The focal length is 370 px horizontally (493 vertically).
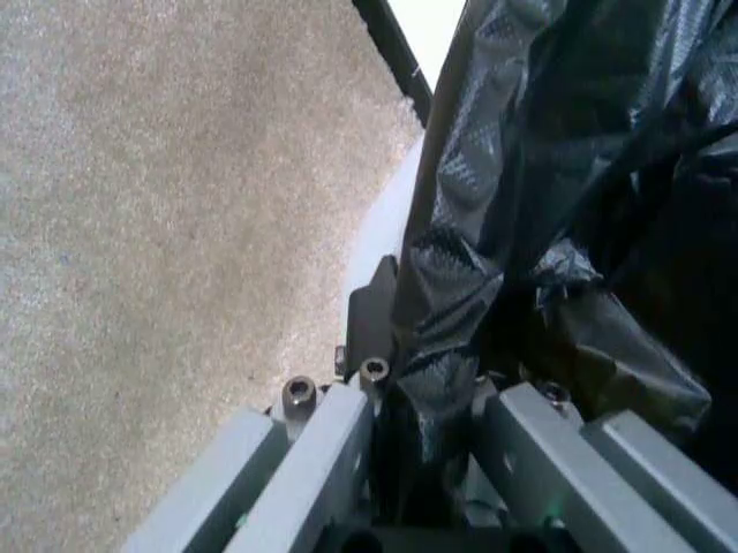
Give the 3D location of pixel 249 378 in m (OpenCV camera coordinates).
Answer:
(-0.158, 0.101, 0.507)

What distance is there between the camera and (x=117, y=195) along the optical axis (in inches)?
14.63

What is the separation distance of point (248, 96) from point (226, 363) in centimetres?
25.3

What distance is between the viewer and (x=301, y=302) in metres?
0.557

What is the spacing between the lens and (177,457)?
446 millimetres

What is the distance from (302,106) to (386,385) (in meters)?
0.477

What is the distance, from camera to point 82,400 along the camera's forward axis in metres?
0.371

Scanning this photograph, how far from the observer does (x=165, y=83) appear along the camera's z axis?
392mm

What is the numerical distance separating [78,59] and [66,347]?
0.660 ft

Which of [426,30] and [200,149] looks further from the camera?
[426,30]

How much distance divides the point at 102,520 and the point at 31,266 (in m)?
0.212

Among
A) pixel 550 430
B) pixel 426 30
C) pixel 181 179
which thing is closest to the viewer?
pixel 550 430

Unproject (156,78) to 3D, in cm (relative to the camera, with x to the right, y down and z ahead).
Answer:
(-21.7, -15.5, 38.5)

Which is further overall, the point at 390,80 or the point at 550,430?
the point at 390,80

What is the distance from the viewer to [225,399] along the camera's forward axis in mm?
484

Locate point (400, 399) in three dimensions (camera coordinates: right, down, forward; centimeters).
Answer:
(0.8, 2.1, 8.6)

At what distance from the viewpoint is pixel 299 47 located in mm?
501

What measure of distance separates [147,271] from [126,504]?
19.6 centimetres

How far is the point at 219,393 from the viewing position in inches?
18.83

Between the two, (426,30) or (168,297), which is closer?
(168,297)

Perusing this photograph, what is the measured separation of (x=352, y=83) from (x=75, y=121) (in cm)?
35.7

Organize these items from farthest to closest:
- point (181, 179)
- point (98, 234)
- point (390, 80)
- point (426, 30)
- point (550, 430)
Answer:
point (390, 80)
point (426, 30)
point (181, 179)
point (98, 234)
point (550, 430)

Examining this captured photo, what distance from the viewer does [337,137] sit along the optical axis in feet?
1.858
